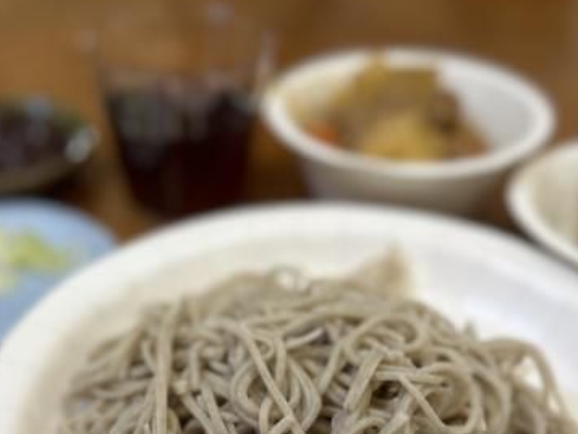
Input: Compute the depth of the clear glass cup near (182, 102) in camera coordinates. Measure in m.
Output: 0.491 m.
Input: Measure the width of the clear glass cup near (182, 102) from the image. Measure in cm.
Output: 8.2 cm.
